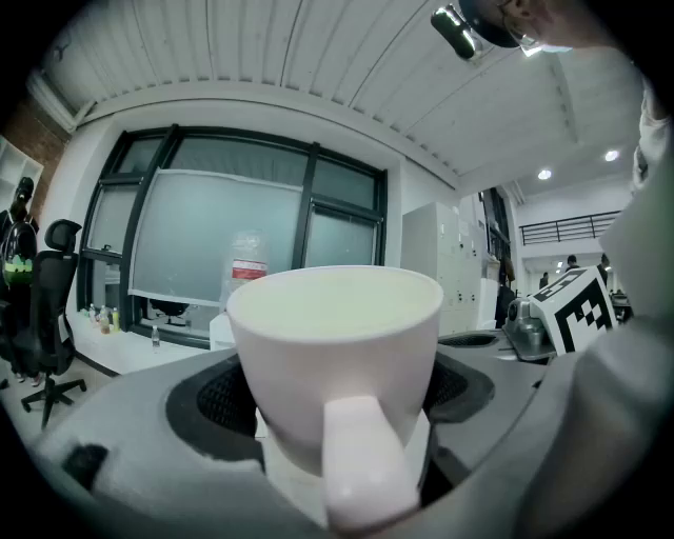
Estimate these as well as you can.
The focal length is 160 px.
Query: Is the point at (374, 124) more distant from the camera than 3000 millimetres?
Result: No.
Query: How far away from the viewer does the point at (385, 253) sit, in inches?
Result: 65.1 inches.
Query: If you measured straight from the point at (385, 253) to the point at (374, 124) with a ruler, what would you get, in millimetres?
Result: 1406 millimetres.
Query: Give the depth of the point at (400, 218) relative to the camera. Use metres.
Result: 1.490 metres.
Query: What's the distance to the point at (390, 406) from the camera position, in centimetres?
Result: 6.1 centimetres.
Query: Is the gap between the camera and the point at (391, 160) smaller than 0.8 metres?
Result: No.
